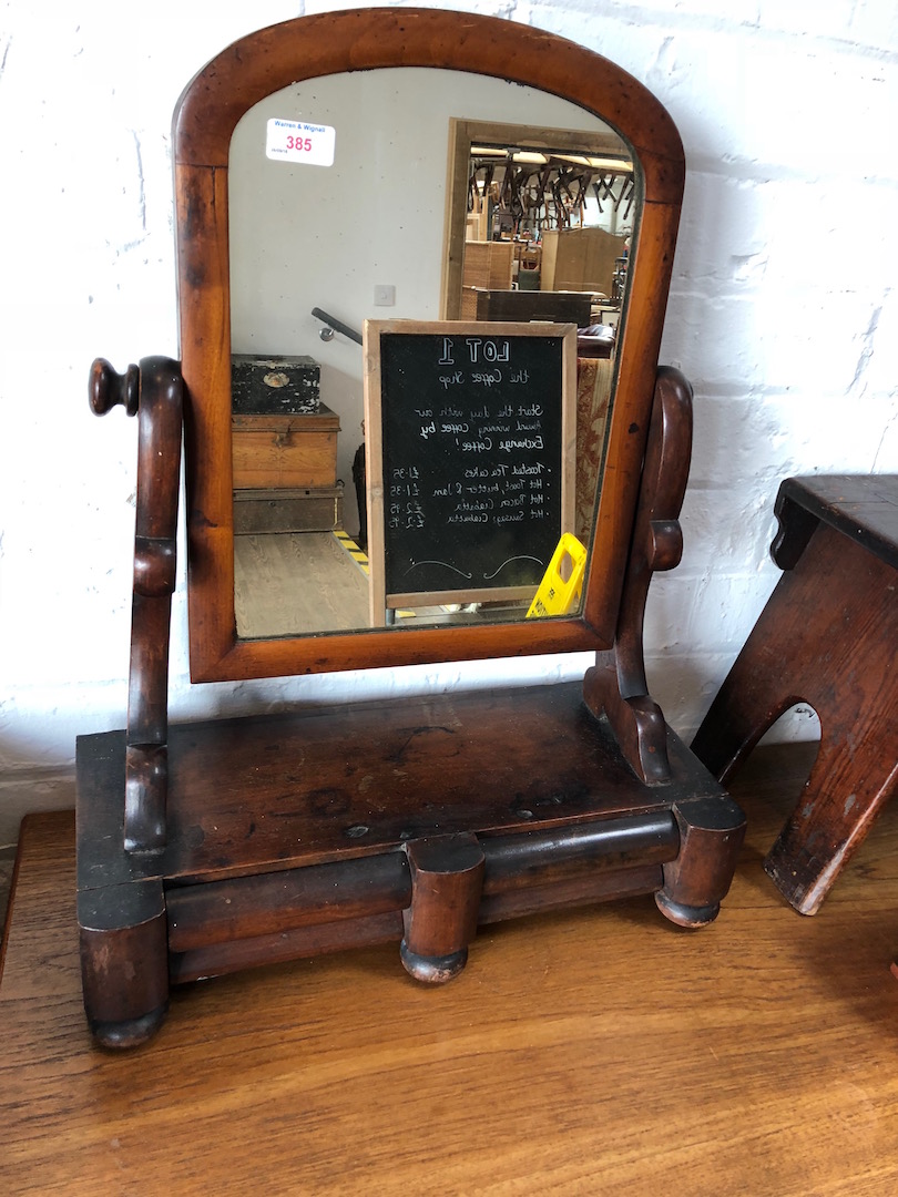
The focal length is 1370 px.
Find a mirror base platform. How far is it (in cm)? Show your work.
Location: (379, 840)
Opposite edges: (78, 883), (724, 793)
Size in pixels = √((724 − 78)² + (883 − 793)²) = 652 px
Actual size ≈ 47.9 cm
Distance from the camera = focal length × actual size ÷ size in pixels = 1370 × 47.9 ÷ 652 = 100.6 cm
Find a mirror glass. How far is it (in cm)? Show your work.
Location: (401, 255)
Opposite edges: (272, 633), (492, 78)
Size in pixels = √((492 − 272)² + (633 − 78)²) = 597 px
Actual size ≈ 41.8 cm
Distance from the camera = focal length × actual size ÷ size in pixels = 1370 × 41.8 ÷ 597 = 95.9 cm
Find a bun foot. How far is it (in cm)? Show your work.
Location: (129, 1030)
Opposite edges: (94, 1037), (164, 1020)
Size in pixels = √((164 − 94)² + (1037 − 1020)²) = 72 px
Actual size ≈ 4.9 cm
Distance from the camera = focal length × actual size ÷ size in pixels = 1370 × 4.9 ÷ 72 = 93.2 cm
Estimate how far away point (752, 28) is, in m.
1.049
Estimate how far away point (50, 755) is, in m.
1.130
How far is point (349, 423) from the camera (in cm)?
99.3
